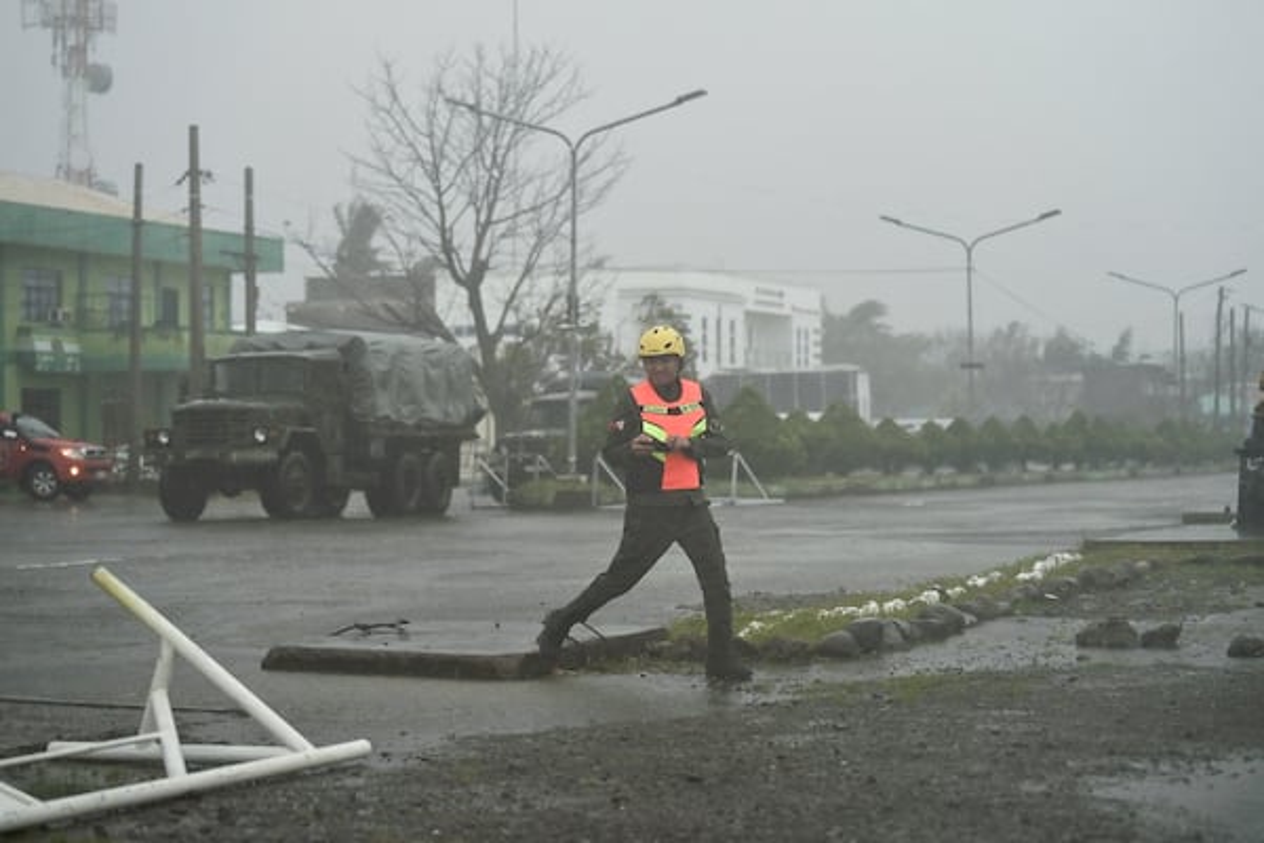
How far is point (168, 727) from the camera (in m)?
6.598
